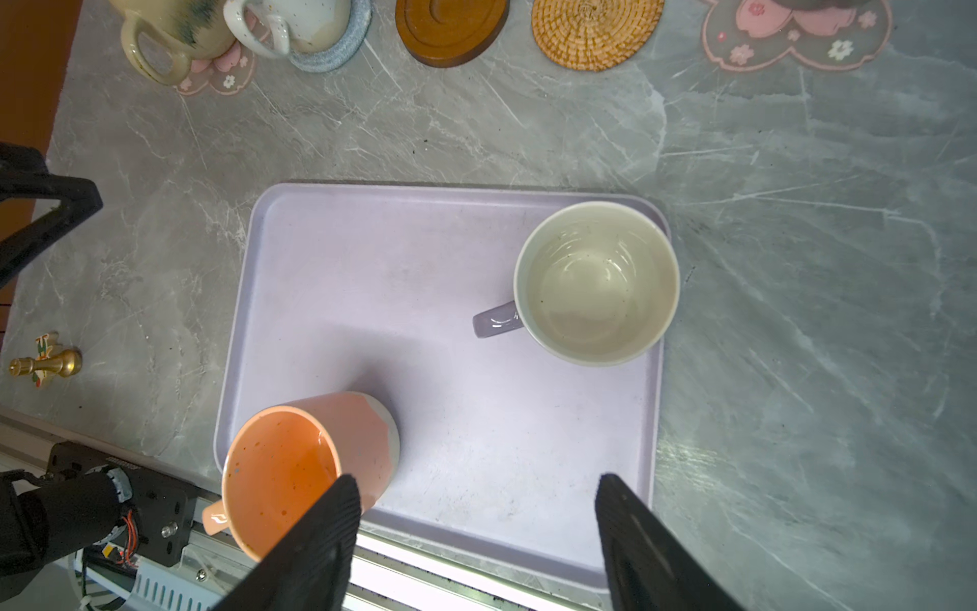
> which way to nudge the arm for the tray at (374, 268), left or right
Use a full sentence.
To grasp the tray at (374, 268), the jaws have to slide left.
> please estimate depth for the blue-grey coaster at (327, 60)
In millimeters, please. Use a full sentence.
From where the picture was taken, the blue-grey coaster at (327, 60) is about 350 mm away.
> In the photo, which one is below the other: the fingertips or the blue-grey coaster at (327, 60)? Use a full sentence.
In the photo, the fingertips are below the blue-grey coaster at (327, 60).
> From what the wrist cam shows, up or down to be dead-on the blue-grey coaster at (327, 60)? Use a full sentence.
Pointing the TCP at the blue-grey coaster at (327, 60) means moving it in the image up.
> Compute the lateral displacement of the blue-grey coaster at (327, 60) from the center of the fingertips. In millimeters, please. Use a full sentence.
The lateral move that lines the hand up with the blue-grey coaster at (327, 60) is 147 mm left.
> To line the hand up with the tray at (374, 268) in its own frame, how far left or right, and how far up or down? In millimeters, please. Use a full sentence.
To line the gripper up with the tray at (374, 268) in its own frame, it should move 90 mm left and 35 mm down.
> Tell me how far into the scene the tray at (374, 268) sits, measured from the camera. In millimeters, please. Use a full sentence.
The estimated depth of the tray at (374, 268) from the camera is 317 mm.
